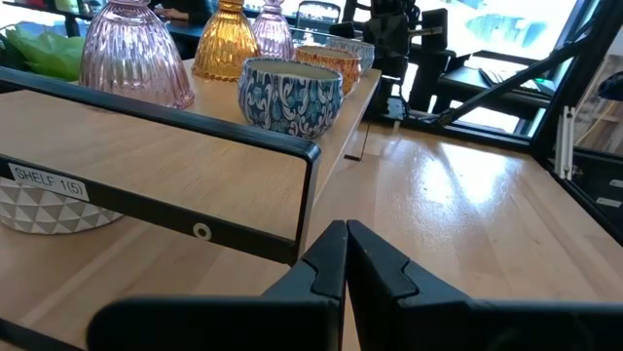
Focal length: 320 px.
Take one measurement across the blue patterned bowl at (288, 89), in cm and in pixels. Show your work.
Real span ≈ 5.6 cm
Edges: (239, 85), (339, 108)
Span in the image = √((339 - 239)² + (108 - 85)²) = 103 px
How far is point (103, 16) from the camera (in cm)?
17.4
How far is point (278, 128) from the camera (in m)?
0.165
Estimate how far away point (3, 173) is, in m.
0.131
